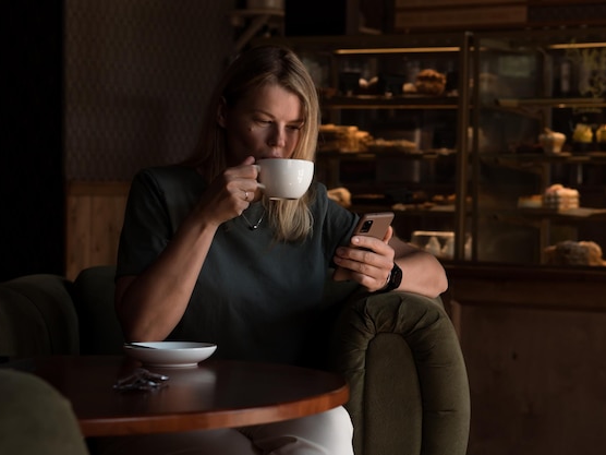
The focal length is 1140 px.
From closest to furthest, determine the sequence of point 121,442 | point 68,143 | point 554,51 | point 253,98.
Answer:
point 121,442, point 253,98, point 554,51, point 68,143

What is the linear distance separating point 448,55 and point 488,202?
0.70 metres

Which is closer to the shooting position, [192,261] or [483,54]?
[192,261]

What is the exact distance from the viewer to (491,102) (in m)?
5.17

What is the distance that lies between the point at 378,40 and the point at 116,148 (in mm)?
2393

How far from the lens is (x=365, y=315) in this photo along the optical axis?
2.71m

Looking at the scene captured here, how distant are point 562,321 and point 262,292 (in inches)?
98.1

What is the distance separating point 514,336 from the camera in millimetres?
4947

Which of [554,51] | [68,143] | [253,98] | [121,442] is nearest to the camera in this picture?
[121,442]

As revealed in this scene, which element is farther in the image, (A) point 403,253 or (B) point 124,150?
(B) point 124,150

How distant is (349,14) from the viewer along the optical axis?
18.4 ft

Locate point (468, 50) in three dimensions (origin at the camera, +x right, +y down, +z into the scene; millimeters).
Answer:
(748, -800, 5160)

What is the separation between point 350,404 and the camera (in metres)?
2.72

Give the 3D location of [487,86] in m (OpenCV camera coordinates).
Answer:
(0.84, -0.64, 5.17)

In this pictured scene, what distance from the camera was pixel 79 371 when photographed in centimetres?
207

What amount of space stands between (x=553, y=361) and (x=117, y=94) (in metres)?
3.51

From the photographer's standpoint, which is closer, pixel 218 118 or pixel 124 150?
pixel 218 118

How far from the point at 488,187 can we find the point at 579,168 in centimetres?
41

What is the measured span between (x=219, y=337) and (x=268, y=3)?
559 centimetres

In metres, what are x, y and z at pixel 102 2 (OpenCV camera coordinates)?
(-1.23, -1.39, 7.05)

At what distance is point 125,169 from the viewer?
23.7 ft

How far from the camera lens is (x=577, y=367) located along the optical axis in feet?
15.8

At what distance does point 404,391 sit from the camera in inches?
107
